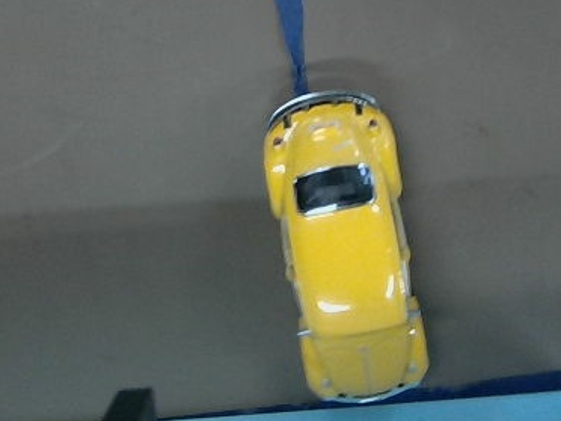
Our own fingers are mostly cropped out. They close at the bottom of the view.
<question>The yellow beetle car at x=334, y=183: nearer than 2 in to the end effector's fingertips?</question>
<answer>no</answer>
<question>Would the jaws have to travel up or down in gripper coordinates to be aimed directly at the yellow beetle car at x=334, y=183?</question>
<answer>up</answer>
